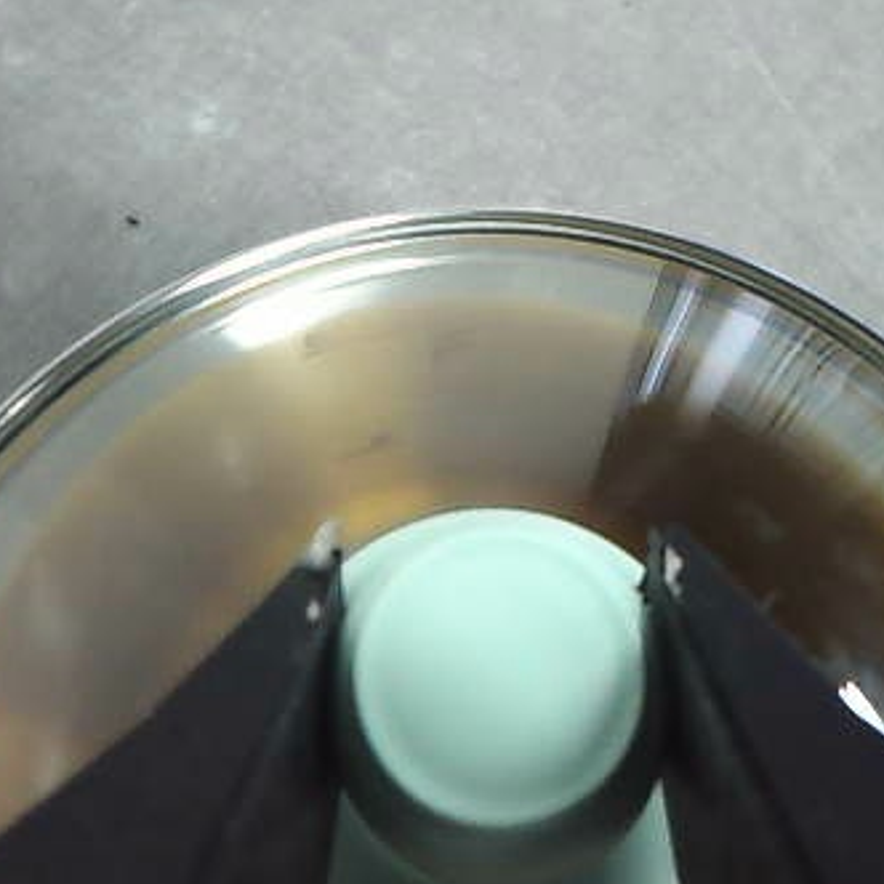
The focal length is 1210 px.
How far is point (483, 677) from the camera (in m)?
0.102
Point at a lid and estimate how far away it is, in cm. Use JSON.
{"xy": [384, 374], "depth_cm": 17.3}
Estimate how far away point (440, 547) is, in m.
0.109
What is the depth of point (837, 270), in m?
0.348
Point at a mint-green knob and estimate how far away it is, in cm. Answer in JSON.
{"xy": [496, 760], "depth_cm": 9.7}
